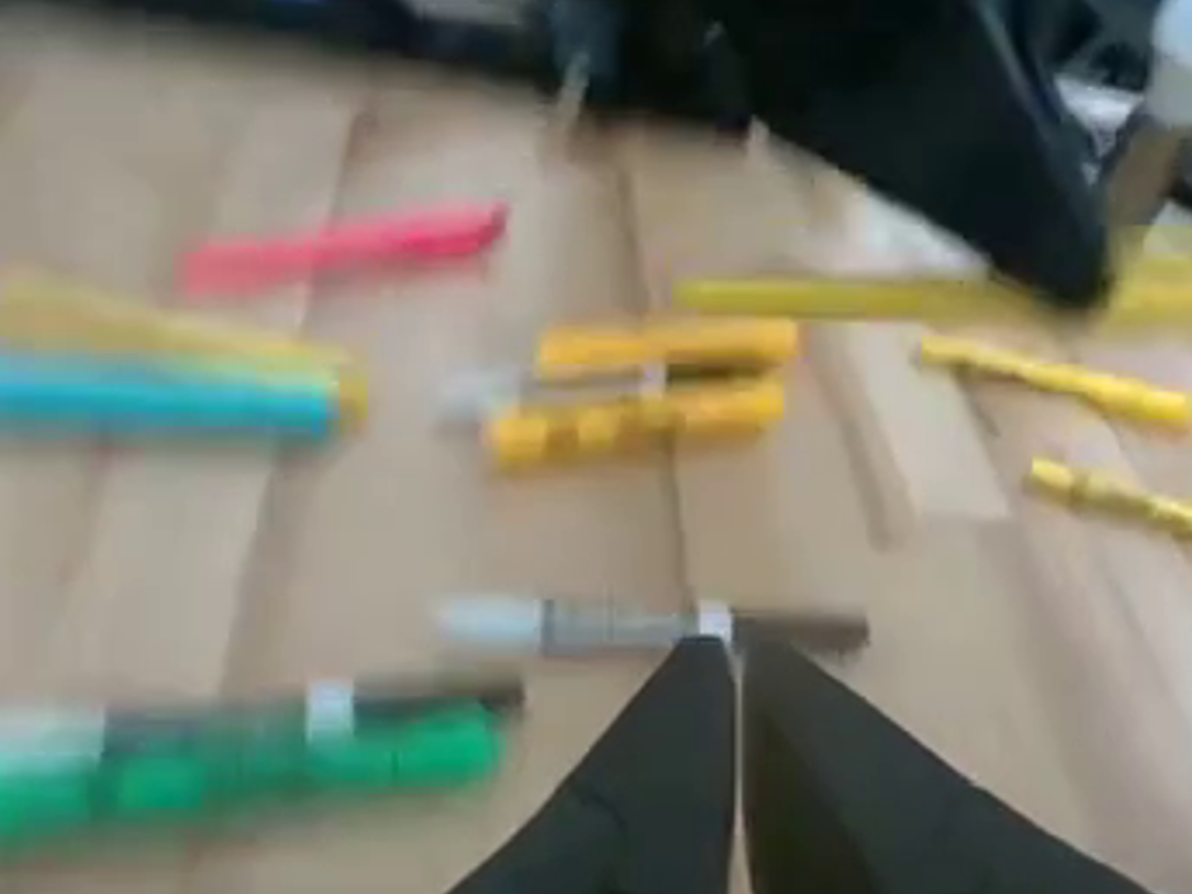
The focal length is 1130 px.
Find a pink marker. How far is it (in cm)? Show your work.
Position in the image: (240, 265)
Endpoints: (186, 273), (502, 229)
Apparent size = sqrt((502 - 186)^2 + (273 - 229)^2) = 319 px
Physical size: about 13.2 cm
Depth = focal length * physical size / apparent size = 1130 * 13.2 / 319 = 46.8 cm
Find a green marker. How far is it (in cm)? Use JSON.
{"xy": [77, 767], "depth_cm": 26.0}
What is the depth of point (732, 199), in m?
0.579
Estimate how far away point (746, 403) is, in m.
0.433
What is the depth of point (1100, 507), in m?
0.451
